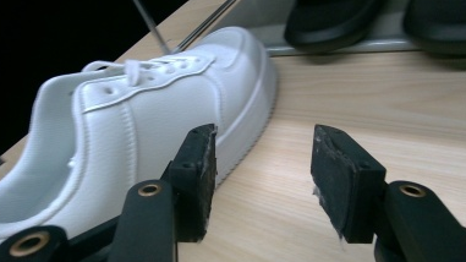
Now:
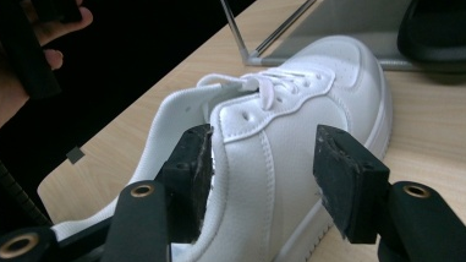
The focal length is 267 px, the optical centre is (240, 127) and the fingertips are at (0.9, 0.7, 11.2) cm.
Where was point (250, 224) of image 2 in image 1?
[111, 178]
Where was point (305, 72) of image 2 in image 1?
[188, 57]
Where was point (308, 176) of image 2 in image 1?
[177, 140]
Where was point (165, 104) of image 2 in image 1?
[45, 88]
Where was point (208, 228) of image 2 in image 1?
[70, 184]
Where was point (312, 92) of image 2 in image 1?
[186, 72]
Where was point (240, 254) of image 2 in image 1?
[102, 203]
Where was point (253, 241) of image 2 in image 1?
[118, 194]
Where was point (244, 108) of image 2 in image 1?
[108, 84]
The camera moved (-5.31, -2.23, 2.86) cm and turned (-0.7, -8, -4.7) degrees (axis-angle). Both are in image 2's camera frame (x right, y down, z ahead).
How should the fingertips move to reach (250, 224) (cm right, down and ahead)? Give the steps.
In image 1: (111, 178)
Lens distortion: small
With the camera's turn undone = (111, 178) rotated by (0.7, 8, 4.7) degrees = (151, 163)
Parallax in x = 151 - 250 = -99 px
Pixels from centre = 151 - 240 = -89 px
Depth = (focal length · move right - pixels from centre · move ahead) / parallax = (267 · (-5.31) - (-89) · 2.86) / (-99) = (-1417.77 - (-254.54)) / (-99) = -1163.23 / (-99) = 11.7 cm
Right of the camera = (x - centre x) · depth / focal length = (250 - 240) · 11.7 / 267 = 0.4 cm
Down from the camera = (y - centre y) · depth / focal length = (224 - 127) · 11.7 / 267 = 4.3 cm
From the fingertips = (right, down, depth) - fingertips = (0.4, 4.3, 11.7) - (0.9, 0.7, 11.2) = (-0.5, 3.6, 0.5) cm
Would closing now pinch that exact spot? no
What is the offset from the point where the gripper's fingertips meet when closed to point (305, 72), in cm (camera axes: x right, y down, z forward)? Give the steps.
In image 1: (188, 57)
Lens distortion: small
With the camera's turn undone = (188, 57) rotated by (0.7, 8, 4.7) degrees = (232, 52)
Parallax in x = 232 - 305 = -73 px
Pixels from centre = 232 - 240 = -8 px
Depth = (focal length · move right - pixels from centre · move ahead) / parallax = (267 · (-5.31) - (-8) · 2.86) / (-73) = (-1417.77 - (-22.88)) / (-73) = -1394.89 / (-73) = 19.1 cm
Right of the camera = (x - centre x) · depth / focal length = (305 - 240) · 19.1 / 267 = 4.6 cm
Down from the camera = (y - centre y) · depth / focal length = (72 - 127) · 19.1 / 267 = -3.9 cm
From the fingertips = (right, down, depth) - fingertips = (4.6, -3.9, 19.1) - (0.9, 0.7, 11.2) = (3.7, -4.6, 7.9) cm
Would closing now pinch that exact spot? no
